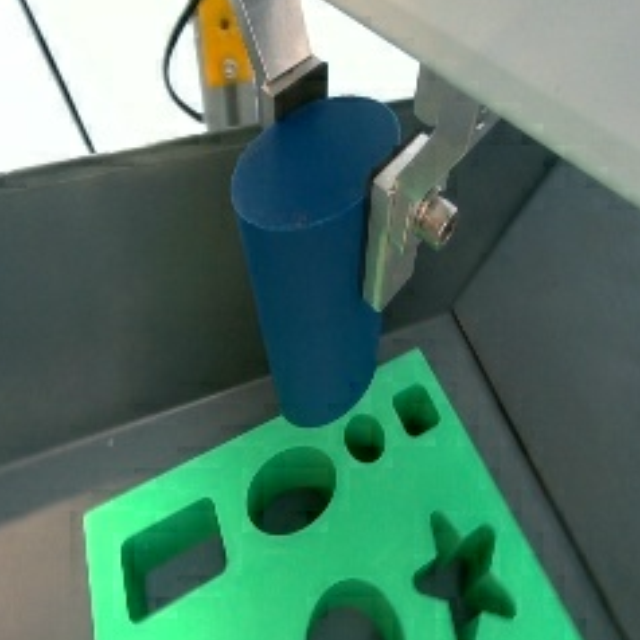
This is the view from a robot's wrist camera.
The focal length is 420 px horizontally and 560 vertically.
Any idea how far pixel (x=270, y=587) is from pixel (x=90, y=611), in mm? Approx. 123 millimeters.
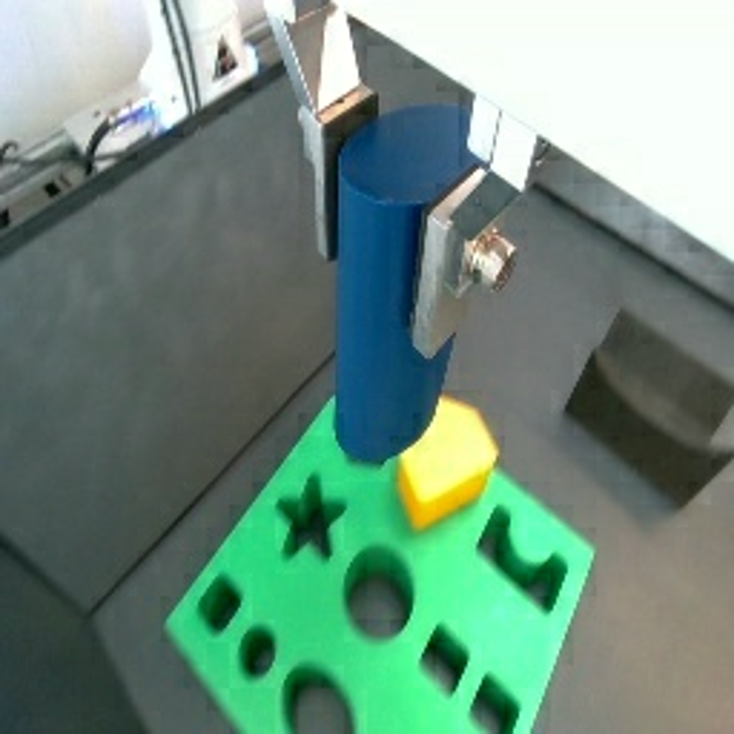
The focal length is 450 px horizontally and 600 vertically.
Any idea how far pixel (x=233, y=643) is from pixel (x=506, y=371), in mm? Approx. 332 millimeters.
